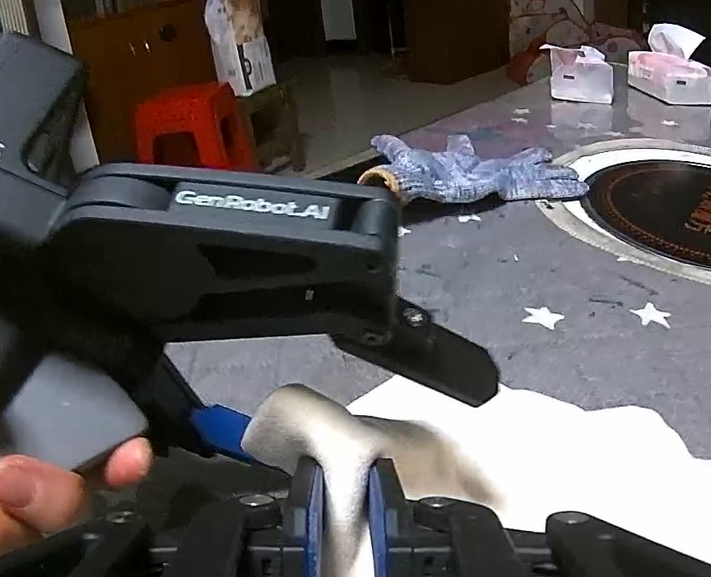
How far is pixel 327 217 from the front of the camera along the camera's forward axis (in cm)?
13.1

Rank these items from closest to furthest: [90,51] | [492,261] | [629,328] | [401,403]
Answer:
[401,403], [629,328], [492,261], [90,51]

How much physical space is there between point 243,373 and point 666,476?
0.223 m

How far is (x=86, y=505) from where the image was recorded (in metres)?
0.142

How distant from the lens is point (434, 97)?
3.564 m

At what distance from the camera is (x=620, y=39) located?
122.71 inches

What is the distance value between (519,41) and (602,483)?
4348 millimetres

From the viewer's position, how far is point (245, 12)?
2145mm

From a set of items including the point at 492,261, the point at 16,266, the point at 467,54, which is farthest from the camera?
the point at 467,54

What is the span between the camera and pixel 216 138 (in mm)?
1969

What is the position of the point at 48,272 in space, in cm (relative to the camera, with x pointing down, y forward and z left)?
(-0.5, 14.1, 7.7)

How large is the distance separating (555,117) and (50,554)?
740 mm

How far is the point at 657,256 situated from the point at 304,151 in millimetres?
2601

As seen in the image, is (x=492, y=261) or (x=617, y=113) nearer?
(x=492, y=261)

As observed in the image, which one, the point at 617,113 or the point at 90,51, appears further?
the point at 90,51

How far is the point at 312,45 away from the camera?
15.738 ft

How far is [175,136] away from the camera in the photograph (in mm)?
1982

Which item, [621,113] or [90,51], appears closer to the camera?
[621,113]

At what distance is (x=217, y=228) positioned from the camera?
0.128 m

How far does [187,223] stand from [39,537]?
9.0 centimetres

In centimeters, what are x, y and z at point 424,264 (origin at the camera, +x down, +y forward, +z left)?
(-1.7, 41.6, -4.7)

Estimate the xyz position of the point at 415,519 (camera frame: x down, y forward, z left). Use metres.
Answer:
(0.039, 0.098, -0.010)

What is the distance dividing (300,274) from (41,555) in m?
0.082
